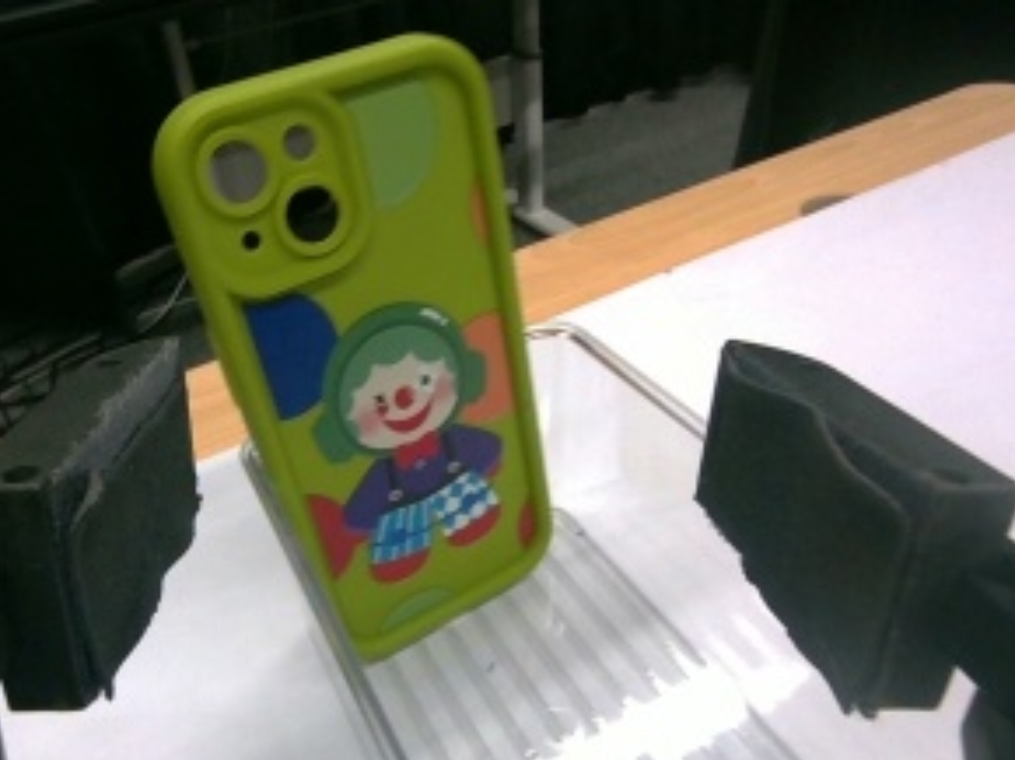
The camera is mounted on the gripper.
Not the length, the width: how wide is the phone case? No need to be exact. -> 7 cm
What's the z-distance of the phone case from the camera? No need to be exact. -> 16 cm
